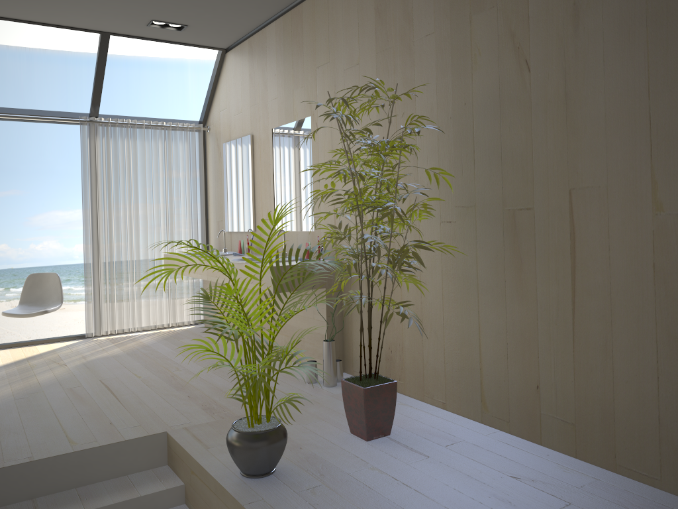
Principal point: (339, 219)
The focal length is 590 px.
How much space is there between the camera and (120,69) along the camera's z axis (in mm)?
15312

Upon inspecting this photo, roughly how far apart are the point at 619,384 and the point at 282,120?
3233 millimetres

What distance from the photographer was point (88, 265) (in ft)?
18.1

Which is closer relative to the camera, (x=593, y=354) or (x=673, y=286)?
(x=673, y=286)

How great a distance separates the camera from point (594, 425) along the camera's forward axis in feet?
8.09

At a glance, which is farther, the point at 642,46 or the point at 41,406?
the point at 41,406

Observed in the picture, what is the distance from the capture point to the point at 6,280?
46.5ft

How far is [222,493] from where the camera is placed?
238 centimetres

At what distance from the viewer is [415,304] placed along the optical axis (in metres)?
3.42

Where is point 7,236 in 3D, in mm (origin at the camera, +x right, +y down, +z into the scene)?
(-8026, 411, 14195)

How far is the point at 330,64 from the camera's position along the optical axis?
4.14 m

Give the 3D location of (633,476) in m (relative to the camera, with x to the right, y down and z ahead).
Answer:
(1.17, 1.02, 2.33)

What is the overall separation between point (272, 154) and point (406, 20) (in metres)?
1.89

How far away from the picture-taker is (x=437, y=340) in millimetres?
3267

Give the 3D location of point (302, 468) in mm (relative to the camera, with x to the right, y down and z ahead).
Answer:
(-158, 1069, 2520)

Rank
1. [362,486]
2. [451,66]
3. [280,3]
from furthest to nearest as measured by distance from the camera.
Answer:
1. [280,3]
2. [451,66]
3. [362,486]

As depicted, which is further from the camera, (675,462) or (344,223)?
(344,223)

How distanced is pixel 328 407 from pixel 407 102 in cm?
182

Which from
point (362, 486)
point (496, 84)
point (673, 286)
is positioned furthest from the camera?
point (496, 84)

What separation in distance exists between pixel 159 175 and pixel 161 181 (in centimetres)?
8

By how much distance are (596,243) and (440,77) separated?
4.16 ft

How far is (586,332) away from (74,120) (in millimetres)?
4797

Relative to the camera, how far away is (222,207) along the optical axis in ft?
19.4
